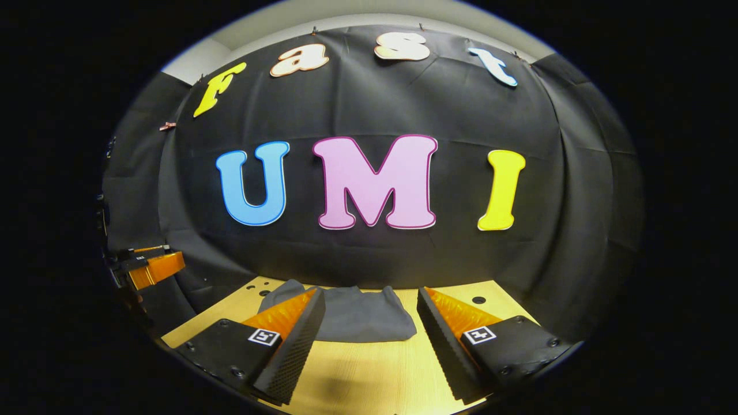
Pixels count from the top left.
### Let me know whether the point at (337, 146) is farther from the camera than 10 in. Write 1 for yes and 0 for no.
1

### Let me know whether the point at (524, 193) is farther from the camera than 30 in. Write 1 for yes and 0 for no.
0

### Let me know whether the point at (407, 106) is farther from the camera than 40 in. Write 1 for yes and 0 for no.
0

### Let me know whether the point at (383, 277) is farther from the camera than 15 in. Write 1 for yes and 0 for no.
1

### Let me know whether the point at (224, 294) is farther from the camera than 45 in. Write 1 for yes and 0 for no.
0

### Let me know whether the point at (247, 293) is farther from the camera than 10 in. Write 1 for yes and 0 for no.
1

